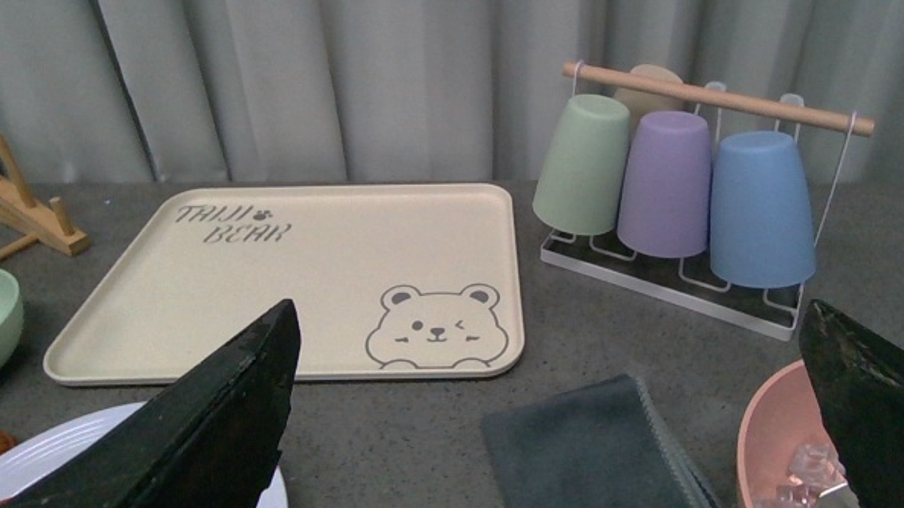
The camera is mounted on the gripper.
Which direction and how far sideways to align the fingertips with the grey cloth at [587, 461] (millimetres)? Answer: right: 56 millimetres
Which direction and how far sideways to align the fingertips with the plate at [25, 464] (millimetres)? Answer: left: 298 millimetres
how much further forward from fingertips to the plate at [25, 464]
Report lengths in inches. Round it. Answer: about 6 inches
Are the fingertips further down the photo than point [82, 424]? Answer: no
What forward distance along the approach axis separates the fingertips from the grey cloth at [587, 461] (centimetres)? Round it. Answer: about 17 centimetres
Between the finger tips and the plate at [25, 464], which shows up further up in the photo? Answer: the finger tips
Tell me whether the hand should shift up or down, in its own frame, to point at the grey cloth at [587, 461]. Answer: down
